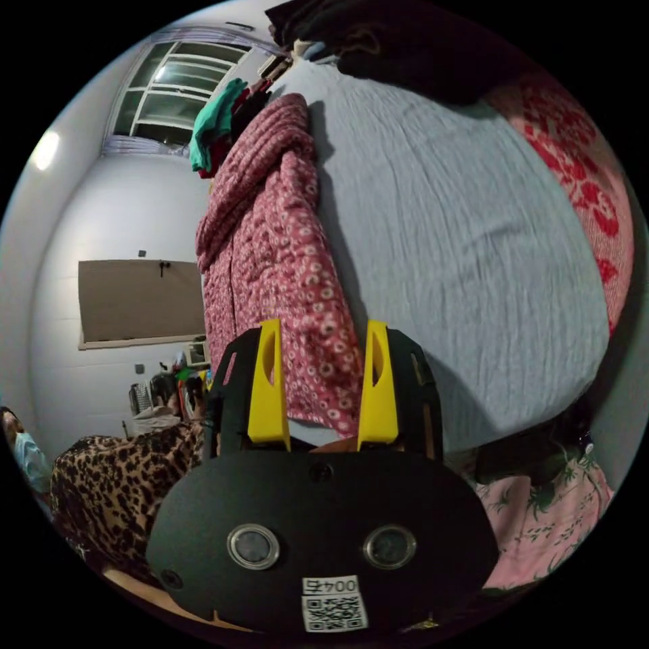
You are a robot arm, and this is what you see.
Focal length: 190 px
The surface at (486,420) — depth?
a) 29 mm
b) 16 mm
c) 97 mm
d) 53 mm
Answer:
c
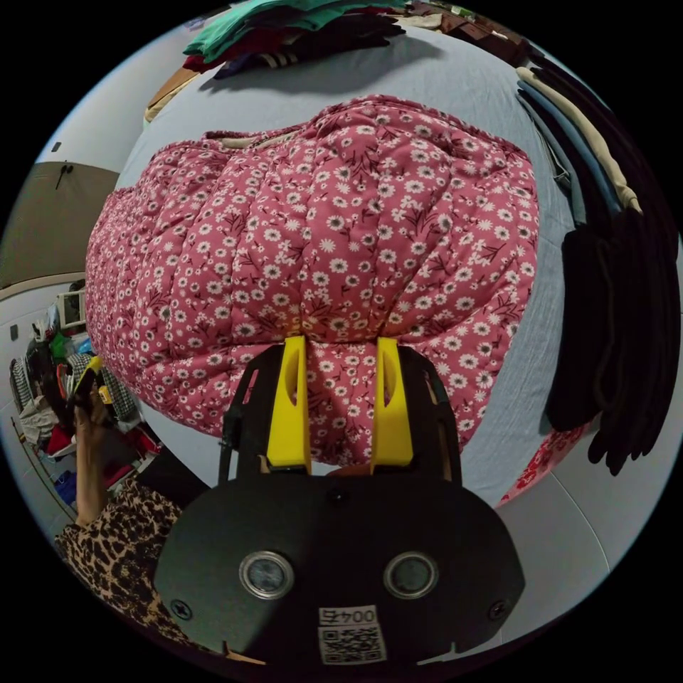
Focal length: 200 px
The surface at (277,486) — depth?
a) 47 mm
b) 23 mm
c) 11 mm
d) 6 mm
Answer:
a
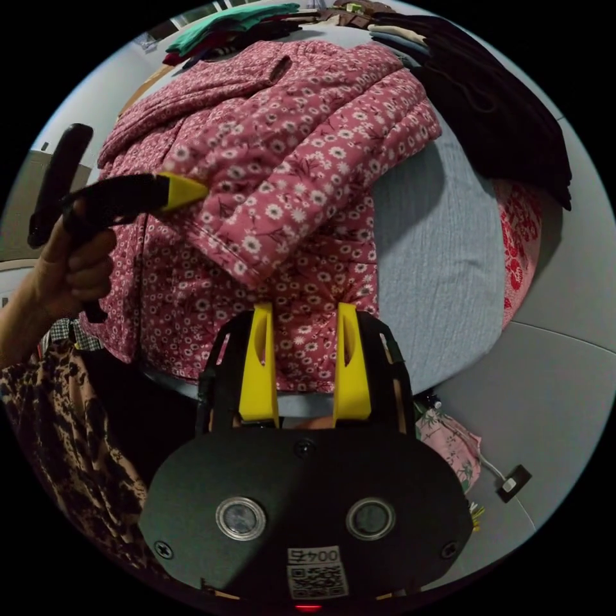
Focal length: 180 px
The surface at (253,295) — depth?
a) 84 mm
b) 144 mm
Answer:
b
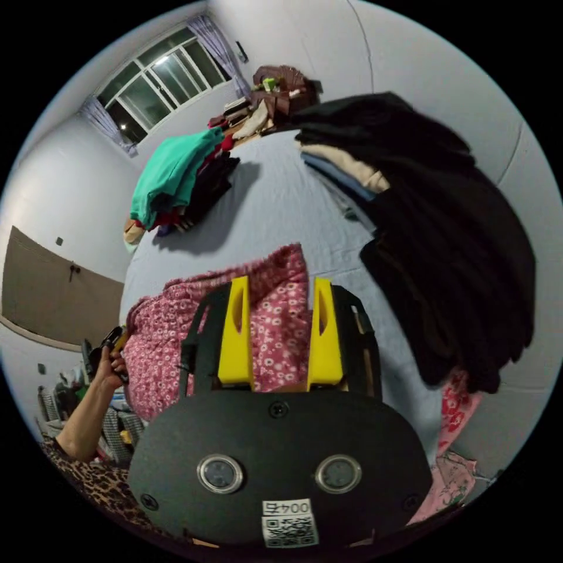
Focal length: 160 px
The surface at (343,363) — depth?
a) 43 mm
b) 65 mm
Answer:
b
